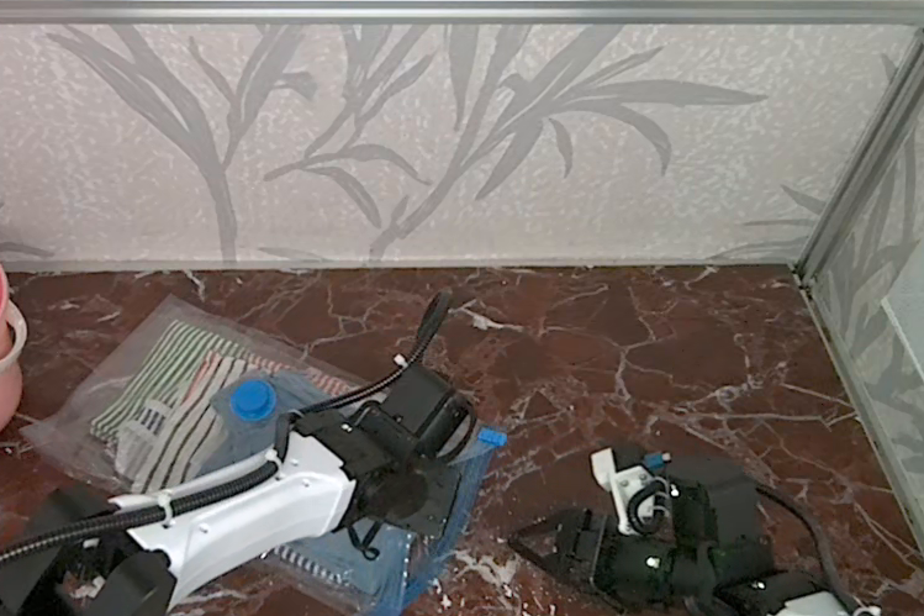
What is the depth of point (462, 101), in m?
1.083
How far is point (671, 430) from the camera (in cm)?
107.2
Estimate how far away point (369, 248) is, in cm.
125.4
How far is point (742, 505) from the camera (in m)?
0.696
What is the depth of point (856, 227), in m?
1.169
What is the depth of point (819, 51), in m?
1.032
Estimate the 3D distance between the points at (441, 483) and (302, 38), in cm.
52.3
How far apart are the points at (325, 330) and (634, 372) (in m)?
0.389
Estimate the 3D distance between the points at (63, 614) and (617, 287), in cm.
90.2
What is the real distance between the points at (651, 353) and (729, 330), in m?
0.113
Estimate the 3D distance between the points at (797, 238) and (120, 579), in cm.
108.9
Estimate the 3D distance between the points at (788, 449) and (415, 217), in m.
0.537
